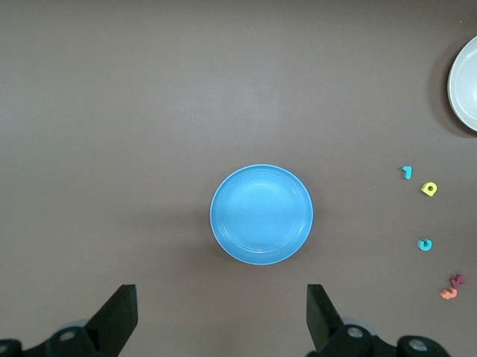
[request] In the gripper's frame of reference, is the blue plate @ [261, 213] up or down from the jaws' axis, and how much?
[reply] Down 3.7 cm
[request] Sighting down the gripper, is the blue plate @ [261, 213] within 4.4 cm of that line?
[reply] No
